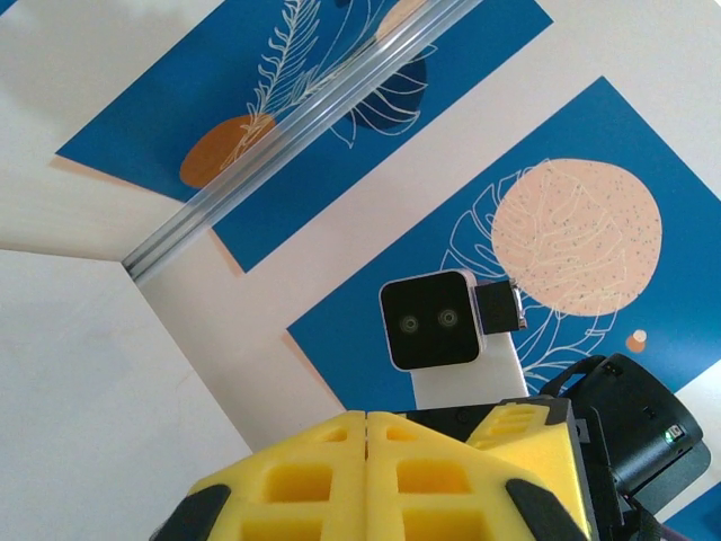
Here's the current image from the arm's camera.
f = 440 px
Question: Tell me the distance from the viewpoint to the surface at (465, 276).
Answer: 7.7 inches.

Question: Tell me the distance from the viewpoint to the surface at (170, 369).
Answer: 23.4 inches.

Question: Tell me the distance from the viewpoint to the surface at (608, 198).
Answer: 25.6 inches.

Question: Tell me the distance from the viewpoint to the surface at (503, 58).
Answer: 26.9 inches.

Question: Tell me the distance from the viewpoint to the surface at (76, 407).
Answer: 16.7 inches.

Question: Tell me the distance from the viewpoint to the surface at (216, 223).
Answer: 28.6 inches.

